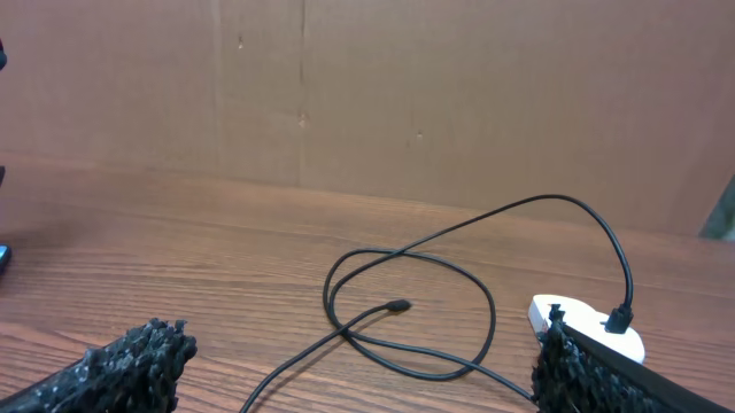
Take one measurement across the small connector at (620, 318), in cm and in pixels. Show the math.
Real size: about 2.3 cm
Opposite edges: (613, 332), (627, 307)
Size in the image = sqrt((627 - 613)^2 + (332 - 307)^2) = 29 px
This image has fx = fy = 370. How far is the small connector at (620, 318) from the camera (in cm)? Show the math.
Depth = focal length * real size / size in the image = 370 * 2.3 / 29 = 29.3 cm
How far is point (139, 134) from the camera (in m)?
0.65
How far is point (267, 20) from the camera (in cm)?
55.6
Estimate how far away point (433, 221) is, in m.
0.57
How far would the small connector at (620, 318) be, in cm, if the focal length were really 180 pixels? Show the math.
Depth = focal length * real size / size in the image = 180 * 2.3 / 29 = 14.3 cm
